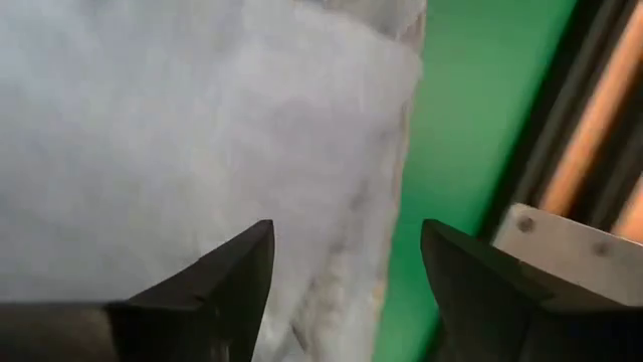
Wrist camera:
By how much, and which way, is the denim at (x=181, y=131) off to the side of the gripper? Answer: Best guess: 86 mm left.
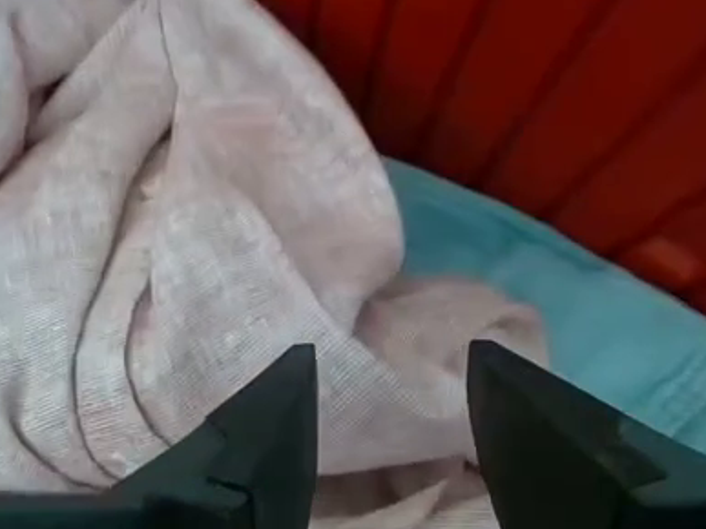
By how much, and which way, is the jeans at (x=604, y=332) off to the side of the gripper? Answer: Best guess: 97 mm right.
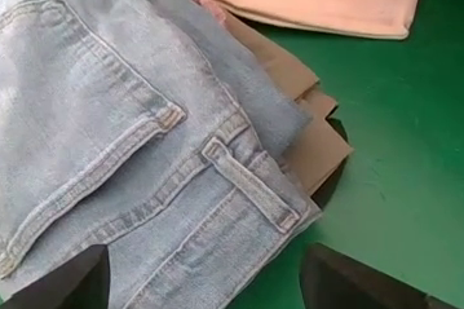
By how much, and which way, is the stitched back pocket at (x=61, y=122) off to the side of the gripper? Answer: Best guess: 81 mm left.
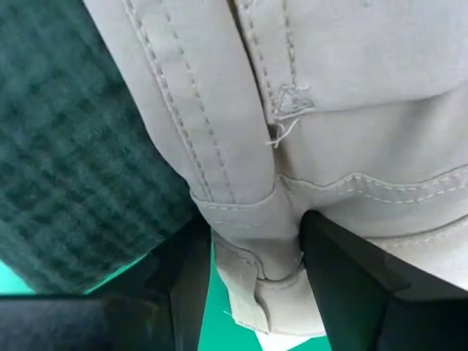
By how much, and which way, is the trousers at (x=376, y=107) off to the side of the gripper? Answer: Best guess: 29 mm right.
